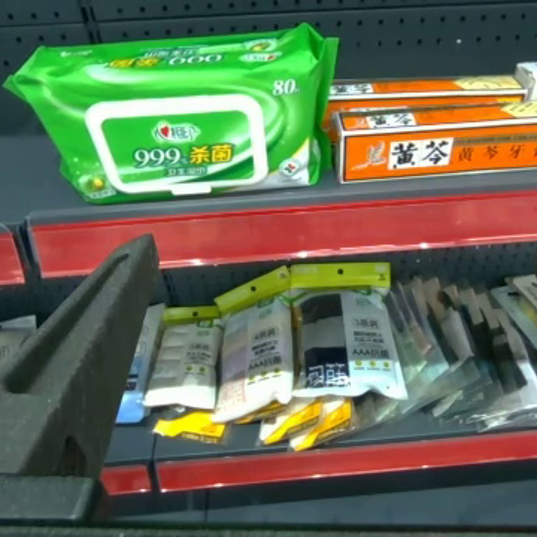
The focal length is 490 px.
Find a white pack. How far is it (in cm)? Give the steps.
Pixel: (182, 385)
Endpoints: (158, 354), (216, 360)
Apparent span = √((216 - 158)² + (360 - 354)²) = 58 px
Physical span ≈ 8.4 cm
Depth = focal length · physical span / apparent span = 490 · 8.4 / 58 = 71.0 cm
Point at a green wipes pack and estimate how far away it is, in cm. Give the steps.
Pixel: (179, 117)
Endpoints: (168, 40), (182, 194)
Apparent span = √((182 - 168)² + (194 - 40)²) = 155 px
Physical span ≈ 11.1 cm
Depth = focal length · physical span / apparent span = 490 · 11.1 / 155 = 35.1 cm
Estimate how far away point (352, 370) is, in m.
0.664
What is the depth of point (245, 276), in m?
0.803
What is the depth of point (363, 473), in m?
0.792
